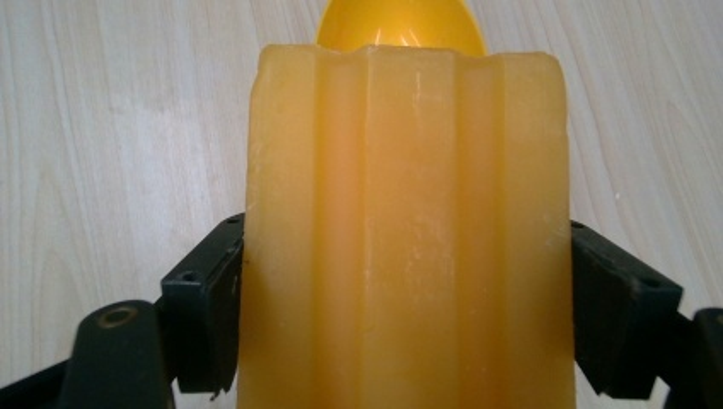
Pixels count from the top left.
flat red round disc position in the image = flat red round disc not visible
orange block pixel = (401, 230)
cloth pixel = can't see any cloth
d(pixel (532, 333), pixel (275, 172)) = 61 mm
